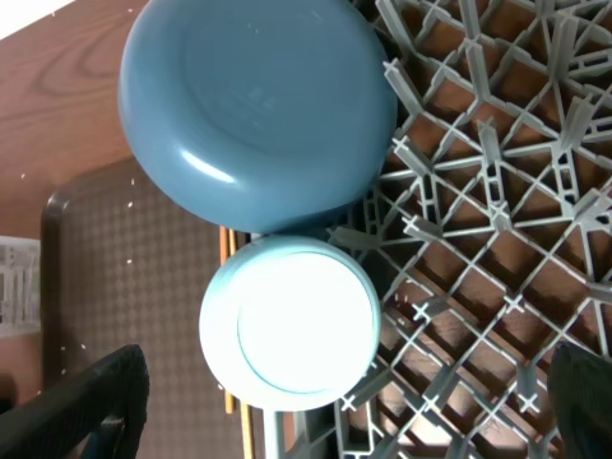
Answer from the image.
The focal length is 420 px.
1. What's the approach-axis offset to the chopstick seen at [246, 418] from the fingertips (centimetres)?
Roughly 20.0 centimetres
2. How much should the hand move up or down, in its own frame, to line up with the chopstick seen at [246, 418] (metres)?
Down 0.247 metres
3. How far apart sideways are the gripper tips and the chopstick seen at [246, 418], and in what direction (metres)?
Left 0.098 metres
